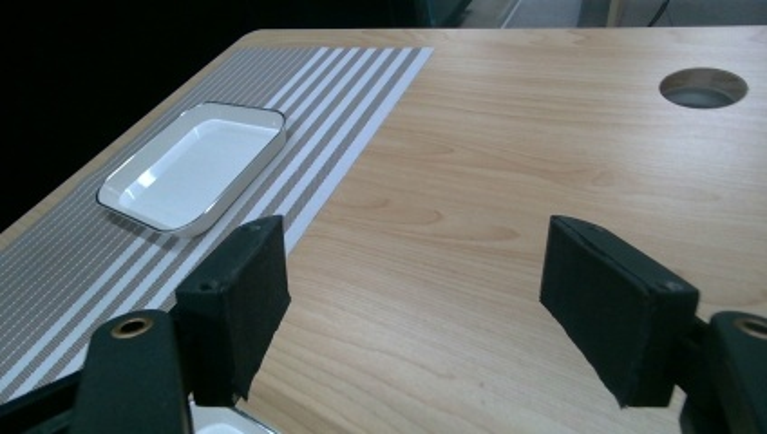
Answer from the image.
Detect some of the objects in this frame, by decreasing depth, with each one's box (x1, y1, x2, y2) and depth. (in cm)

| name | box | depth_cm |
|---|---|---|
| white enamel tray | [96, 103, 286, 237] | 37.1 |
| gray striped placemat | [0, 47, 432, 403] | 32.7 |

